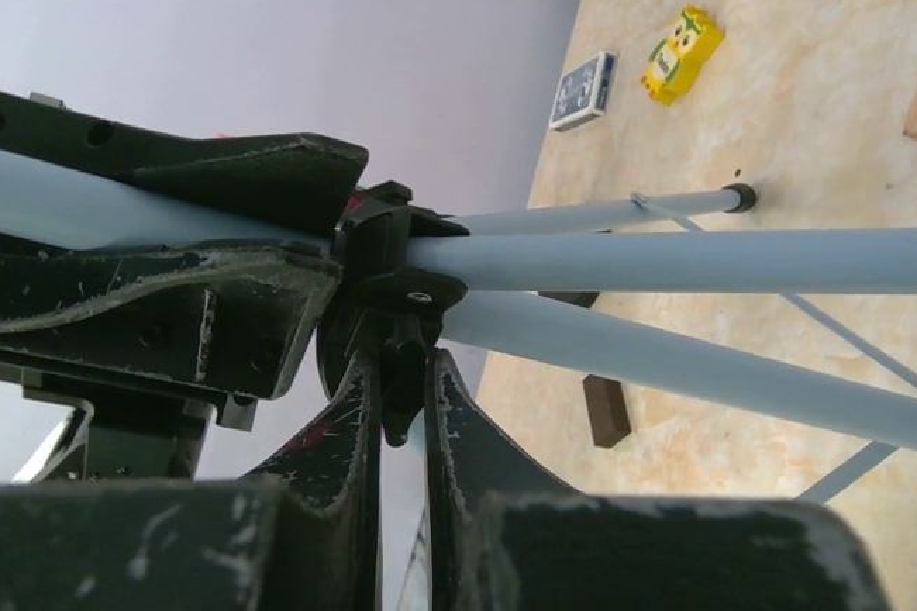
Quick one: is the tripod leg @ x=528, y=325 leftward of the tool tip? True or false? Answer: false
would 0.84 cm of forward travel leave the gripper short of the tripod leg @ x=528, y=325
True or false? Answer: true
